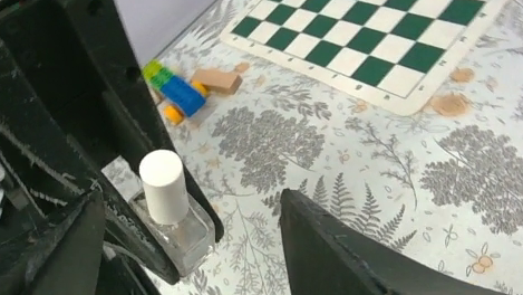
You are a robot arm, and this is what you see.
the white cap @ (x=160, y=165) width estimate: 1.4 centimeters
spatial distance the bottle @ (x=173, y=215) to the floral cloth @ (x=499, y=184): 35.9 centimeters
